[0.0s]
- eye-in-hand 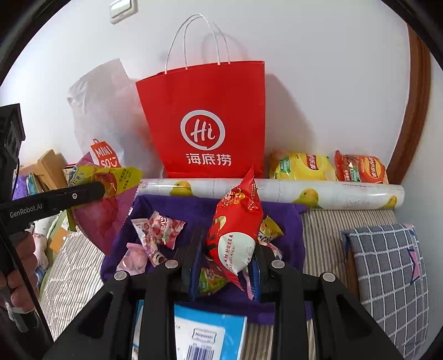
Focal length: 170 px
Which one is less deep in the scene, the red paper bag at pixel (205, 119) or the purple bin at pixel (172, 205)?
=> the red paper bag
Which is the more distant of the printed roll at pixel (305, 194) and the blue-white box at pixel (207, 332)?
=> The farther one is the printed roll.
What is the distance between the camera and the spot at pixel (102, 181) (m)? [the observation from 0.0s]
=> About 0.146m from the camera.
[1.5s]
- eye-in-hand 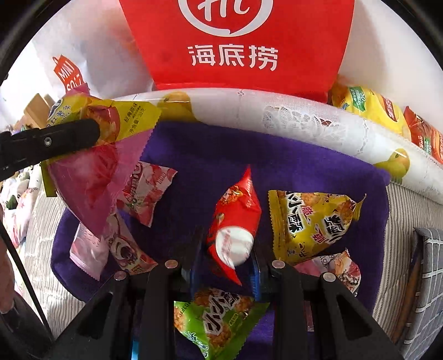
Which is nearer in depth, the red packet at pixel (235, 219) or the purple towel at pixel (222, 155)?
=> Looks like the red packet.
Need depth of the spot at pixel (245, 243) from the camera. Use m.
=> 0.091m, roughly.
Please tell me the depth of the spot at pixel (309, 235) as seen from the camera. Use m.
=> The depth is 0.110m.
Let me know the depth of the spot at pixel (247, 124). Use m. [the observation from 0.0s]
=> Estimated at 0.276m.
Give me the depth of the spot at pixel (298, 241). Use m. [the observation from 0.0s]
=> Maybe 0.255m.
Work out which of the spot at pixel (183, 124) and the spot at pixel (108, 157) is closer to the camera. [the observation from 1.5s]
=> The spot at pixel (108, 157) is closer.
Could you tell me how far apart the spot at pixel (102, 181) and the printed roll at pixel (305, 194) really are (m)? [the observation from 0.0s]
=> ~0.314m
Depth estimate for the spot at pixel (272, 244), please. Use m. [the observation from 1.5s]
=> Somewhere near 0.137m.
